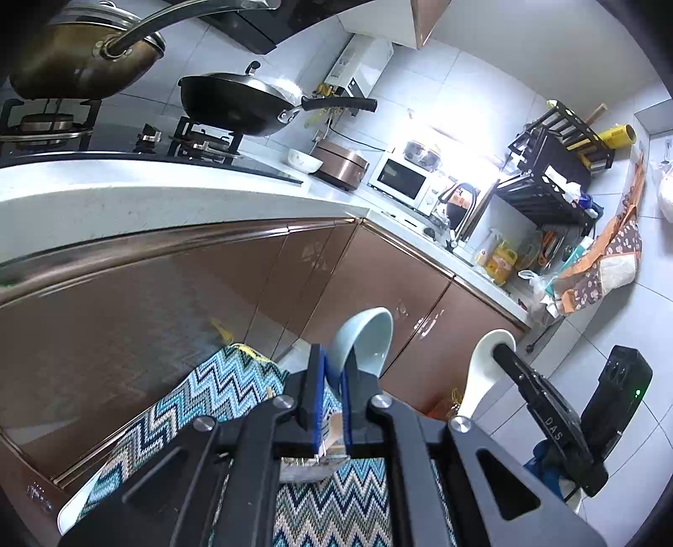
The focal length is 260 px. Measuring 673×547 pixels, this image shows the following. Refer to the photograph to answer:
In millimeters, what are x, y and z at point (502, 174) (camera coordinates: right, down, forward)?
(1015, -655, 1206)

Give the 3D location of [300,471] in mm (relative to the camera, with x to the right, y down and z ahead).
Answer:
(-44, 254, 281)

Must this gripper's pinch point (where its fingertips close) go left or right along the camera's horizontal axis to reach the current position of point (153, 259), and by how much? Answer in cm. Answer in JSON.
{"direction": "left", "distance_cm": 18.3}

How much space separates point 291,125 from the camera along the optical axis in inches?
44.30

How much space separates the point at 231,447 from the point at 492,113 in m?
1.866

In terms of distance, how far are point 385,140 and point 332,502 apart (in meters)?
1.693

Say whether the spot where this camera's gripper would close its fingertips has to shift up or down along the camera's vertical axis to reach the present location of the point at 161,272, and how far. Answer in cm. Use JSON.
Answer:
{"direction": "up", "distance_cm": 4.6}

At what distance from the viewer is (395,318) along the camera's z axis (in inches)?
43.04

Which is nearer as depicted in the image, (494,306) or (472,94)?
(494,306)

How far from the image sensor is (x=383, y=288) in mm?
1080

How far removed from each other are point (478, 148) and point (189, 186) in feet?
5.371

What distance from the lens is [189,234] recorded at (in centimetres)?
25.0

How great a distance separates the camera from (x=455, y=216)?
4.404 ft

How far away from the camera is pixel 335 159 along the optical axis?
49.42 inches

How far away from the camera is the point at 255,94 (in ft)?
1.322

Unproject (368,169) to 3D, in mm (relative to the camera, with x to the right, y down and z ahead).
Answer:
(222, -708, 1484)

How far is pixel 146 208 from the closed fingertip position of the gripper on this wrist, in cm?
19.2

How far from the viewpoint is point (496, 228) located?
1316 mm

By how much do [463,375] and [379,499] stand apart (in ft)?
2.890

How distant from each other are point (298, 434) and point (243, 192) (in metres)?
0.288

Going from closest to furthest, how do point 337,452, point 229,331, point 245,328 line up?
point 337,452
point 229,331
point 245,328

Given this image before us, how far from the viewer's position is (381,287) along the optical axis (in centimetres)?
108.2

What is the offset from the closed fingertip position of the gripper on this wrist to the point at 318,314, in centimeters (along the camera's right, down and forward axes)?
(-6.9, 10.9, 108.5)

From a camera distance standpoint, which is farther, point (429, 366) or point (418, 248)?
point (429, 366)

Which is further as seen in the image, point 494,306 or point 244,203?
point 494,306

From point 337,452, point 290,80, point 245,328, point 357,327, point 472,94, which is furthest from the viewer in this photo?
point 472,94

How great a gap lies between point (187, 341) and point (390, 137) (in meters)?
1.556
